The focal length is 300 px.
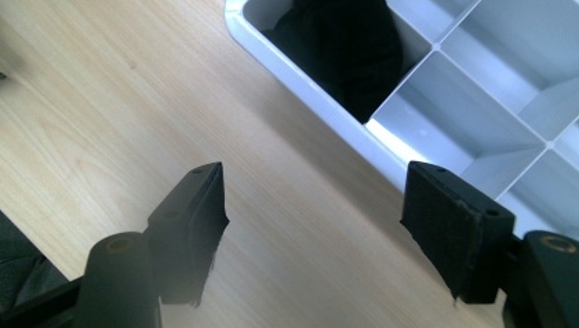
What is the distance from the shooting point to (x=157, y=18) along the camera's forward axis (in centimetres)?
21.6

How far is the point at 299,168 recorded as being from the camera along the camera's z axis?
8.25 inches

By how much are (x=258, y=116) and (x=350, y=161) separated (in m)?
0.07

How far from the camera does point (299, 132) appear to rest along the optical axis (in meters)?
0.21

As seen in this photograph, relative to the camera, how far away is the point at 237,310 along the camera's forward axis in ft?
0.70

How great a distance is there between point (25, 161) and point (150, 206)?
0.10 metres

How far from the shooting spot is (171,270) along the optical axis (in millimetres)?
68

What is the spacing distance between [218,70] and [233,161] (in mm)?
66

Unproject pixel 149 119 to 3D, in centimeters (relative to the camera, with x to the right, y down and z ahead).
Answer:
(-10.2, -3.3, 21.7)

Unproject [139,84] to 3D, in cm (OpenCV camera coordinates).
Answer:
(-11.0, -5.8, 21.8)

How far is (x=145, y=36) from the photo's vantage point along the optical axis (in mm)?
217

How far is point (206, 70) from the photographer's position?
0.701 ft

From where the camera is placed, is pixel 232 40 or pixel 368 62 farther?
pixel 232 40

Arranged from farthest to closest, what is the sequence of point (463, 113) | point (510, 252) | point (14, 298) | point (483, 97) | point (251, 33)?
point (14, 298) → point (463, 113) → point (483, 97) → point (251, 33) → point (510, 252)

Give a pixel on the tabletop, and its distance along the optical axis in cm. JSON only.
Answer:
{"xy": [99, 102], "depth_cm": 22.0}

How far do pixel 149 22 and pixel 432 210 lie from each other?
226 millimetres

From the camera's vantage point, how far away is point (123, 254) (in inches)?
2.47

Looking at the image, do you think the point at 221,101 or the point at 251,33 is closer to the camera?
the point at 251,33
